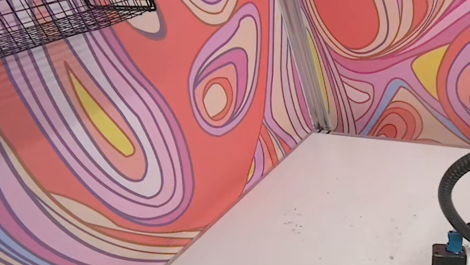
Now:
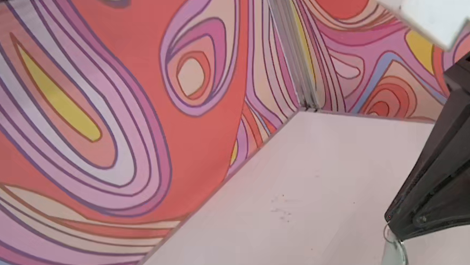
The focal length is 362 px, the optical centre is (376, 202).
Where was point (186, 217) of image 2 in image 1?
[205, 228]
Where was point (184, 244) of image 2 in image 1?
[203, 252]
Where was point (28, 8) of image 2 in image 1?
[81, 41]
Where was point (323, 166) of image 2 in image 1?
[333, 183]
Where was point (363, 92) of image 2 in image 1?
[373, 116]
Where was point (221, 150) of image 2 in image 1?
[239, 167]
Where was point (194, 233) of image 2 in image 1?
[212, 243]
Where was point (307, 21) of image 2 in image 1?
[322, 50]
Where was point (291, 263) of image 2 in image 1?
out of view
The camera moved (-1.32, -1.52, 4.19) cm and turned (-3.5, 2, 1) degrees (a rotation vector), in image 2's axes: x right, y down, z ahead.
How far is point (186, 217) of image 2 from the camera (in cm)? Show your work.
Match in image 1: (205, 228)
Lens distortion: small
Corrected for the turn = (205, 228) rotated by (3.5, -2, -1) degrees = (190, 209)
Disparity in y = 209 - 217 = -8 px, too small to triangulate
Depth by eye ~ 68.7 cm
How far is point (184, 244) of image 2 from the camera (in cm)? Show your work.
Match in image 1: (203, 252)
Lens distortion: small
Corrected for the turn = (203, 252) rotated by (3.5, -2, -1) degrees = (189, 233)
Disparity in y = 233 - 244 = -11 px
Pixels from centre = 233 - 202 = 31 px
Depth = (focal length * move down - pixels from centre * move ahead) / disparity = (362 * (-1.52) - 31 * 4.19) / (-11) = (-550.24 - 129.89) / (-11) = -680.13 / (-11) = 61.8 cm
